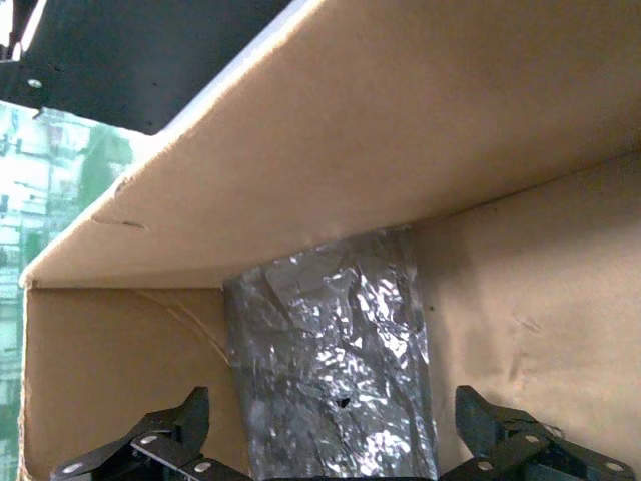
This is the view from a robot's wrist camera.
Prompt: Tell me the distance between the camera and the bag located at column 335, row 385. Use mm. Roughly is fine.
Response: 228 millimeters

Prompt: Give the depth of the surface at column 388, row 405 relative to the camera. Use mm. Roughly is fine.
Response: 207 millimeters

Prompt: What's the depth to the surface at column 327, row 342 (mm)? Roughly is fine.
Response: 233 millimeters

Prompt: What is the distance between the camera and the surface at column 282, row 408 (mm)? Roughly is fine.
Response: 254 millimeters

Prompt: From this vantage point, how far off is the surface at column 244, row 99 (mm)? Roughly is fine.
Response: 97 millimeters

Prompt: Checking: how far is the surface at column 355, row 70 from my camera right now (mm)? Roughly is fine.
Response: 93 millimeters

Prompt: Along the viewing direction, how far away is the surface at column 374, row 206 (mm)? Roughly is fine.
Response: 183 millimeters

